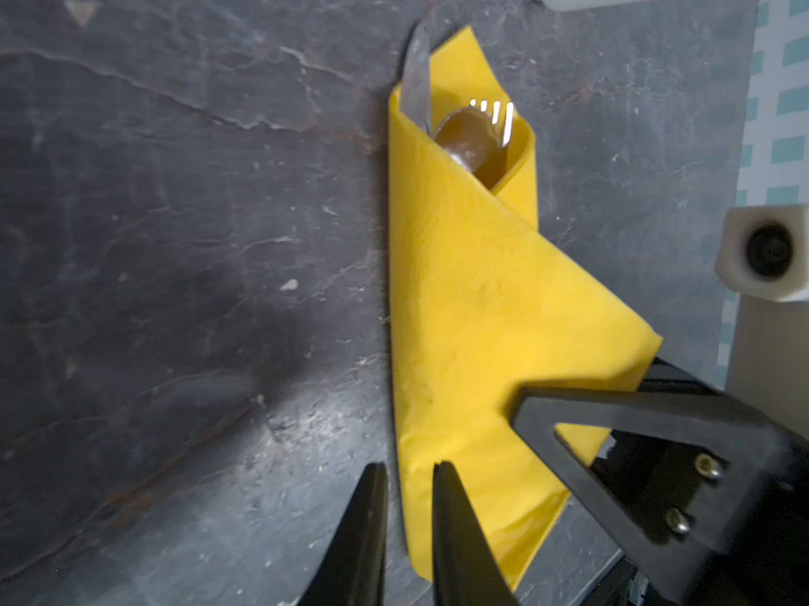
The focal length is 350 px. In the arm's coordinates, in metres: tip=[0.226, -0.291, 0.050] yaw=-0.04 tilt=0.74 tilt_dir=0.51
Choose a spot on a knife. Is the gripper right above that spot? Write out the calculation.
Knife: pixel (416, 71)
Where the gripper would land: (333, 424)
Offset right in the picture ≈ 0.034 m
Offset up in the picture ≈ 0.119 m
Picture right, in the arm's axes = (cos(yaw), sin(yaw)) = (cos(-0.04), sin(-0.04)) = (0.999, -0.040)
Picture up, in the arm's axes = (-sin(yaw), cos(yaw)) = (0.040, 0.999)
Move = offset right · picture right + offset up · picture up = 0.034 · (0.999, -0.040) + 0.119 · (0.040, 0.999) = (0.039, 0.118) m
Goal = tip + move = (0.226, -0.291) + (0.039, 0.118) = (0.265, -0.173) m
Distance to move = √(0.039² + 0.118²) = 0.124 m
Lined up (within 0.02 m)? 0.124 ≥ 0.02, so no
